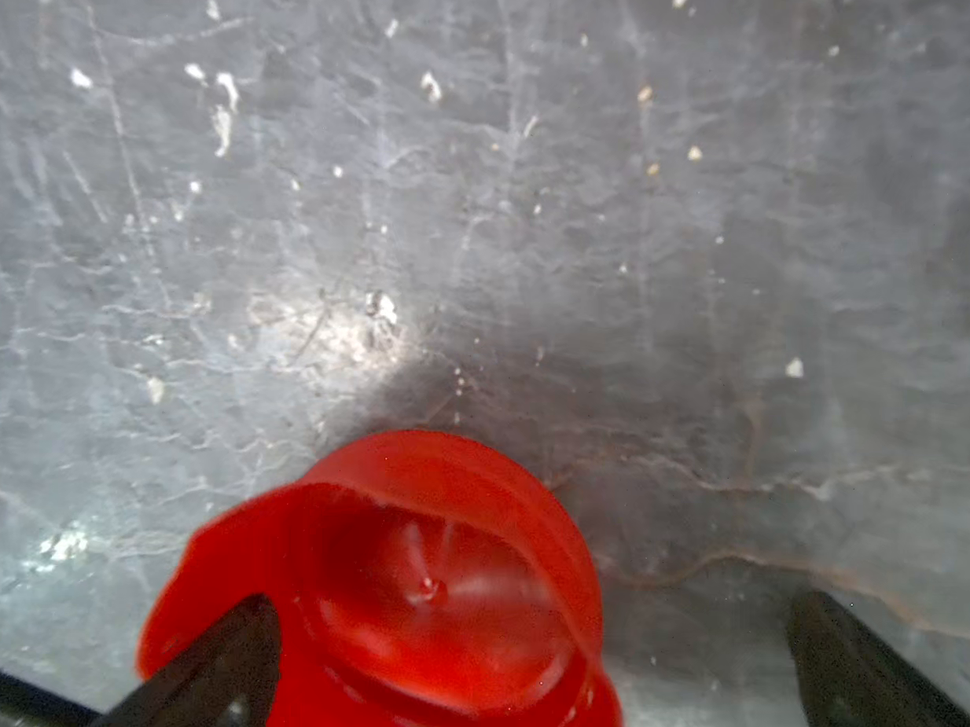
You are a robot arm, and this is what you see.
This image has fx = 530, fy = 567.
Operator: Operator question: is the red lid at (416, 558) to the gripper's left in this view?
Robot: yes
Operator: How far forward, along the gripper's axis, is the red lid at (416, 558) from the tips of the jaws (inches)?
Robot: about 0.3 inches
